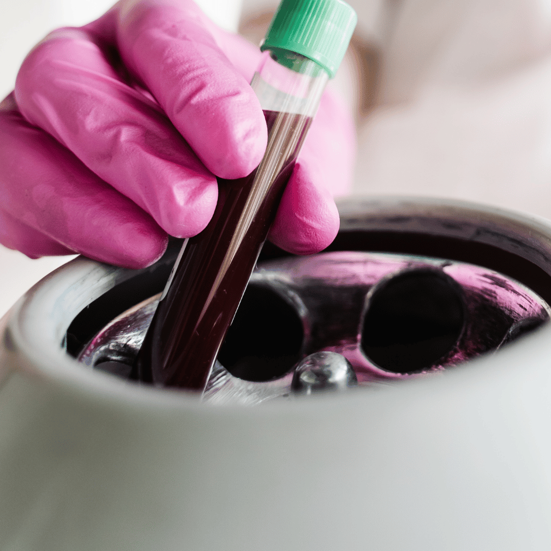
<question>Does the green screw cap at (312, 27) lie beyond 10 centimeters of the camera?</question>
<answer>yes</answer>
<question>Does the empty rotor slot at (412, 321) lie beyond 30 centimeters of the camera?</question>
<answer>no</answer>
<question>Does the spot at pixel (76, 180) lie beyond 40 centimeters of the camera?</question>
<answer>no</answer>
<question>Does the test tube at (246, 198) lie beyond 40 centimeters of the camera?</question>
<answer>no</answer>
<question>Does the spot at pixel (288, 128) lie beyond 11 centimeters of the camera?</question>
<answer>yes</answer>
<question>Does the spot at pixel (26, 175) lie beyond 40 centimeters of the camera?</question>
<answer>no</answer>
